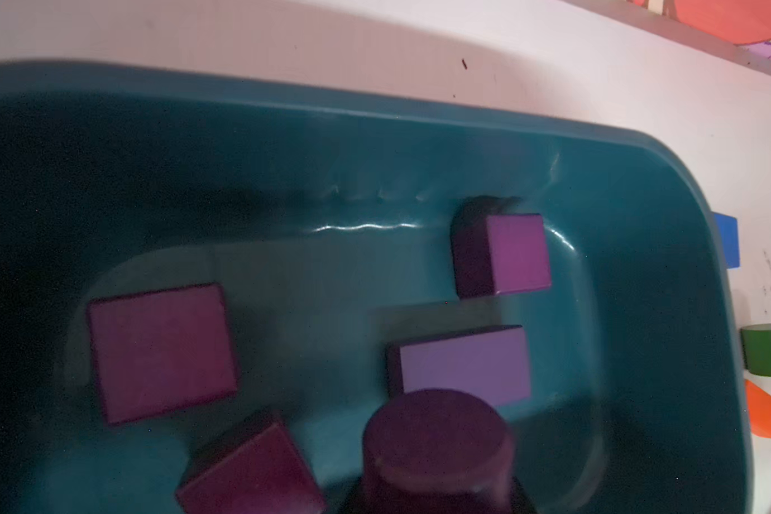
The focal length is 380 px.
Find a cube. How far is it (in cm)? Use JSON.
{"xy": [159, 336], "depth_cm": 9.4}
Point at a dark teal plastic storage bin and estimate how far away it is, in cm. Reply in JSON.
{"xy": [85, 179], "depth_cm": 8.6}
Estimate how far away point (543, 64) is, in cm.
20.5
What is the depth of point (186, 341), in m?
0.097
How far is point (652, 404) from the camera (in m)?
0.177
